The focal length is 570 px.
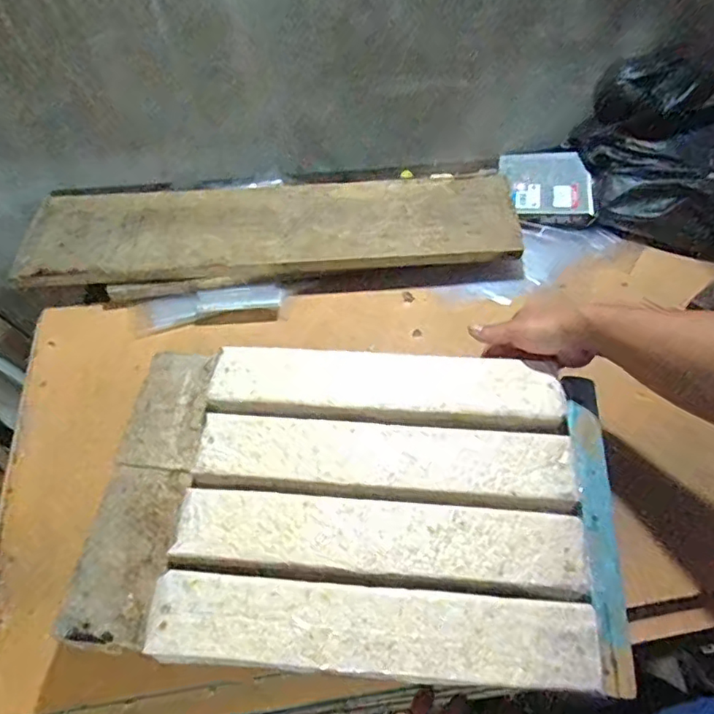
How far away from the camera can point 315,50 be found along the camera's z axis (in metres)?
0.76

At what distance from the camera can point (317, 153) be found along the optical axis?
87.1cm

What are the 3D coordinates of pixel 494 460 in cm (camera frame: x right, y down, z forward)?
(13.4, 10.1, 54.6)

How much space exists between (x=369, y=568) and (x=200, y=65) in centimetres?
64.8

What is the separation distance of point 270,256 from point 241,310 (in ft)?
0.28

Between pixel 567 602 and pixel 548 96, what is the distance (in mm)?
754

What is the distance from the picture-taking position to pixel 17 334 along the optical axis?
3.713ft

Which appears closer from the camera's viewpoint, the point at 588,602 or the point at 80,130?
the point at 588,602

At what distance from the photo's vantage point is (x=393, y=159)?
2.966 ft

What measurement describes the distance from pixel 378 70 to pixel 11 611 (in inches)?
31.03

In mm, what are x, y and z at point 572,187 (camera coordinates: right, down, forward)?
(333, -260, 870)

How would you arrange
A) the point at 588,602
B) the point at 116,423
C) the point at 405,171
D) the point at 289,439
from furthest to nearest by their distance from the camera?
the point at 405,171, the point at 116,423, the point at 289,439, the point at 588,602

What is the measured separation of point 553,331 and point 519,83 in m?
0.49

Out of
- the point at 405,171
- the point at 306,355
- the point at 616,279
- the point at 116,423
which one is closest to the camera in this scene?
the point at 306,355

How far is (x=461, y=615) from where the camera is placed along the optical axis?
1.533 feet

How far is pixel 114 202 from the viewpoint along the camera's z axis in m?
0.85

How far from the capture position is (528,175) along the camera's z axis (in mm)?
898

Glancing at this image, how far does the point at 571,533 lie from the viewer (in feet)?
1.65

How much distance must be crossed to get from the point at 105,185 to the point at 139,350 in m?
0.31

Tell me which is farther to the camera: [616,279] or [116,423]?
[616,279]

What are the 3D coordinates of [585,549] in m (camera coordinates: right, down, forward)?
(0.205, 0.172, 0.499)

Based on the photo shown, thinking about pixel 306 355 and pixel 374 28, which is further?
pixel 374 28

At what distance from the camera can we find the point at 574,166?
0.90m
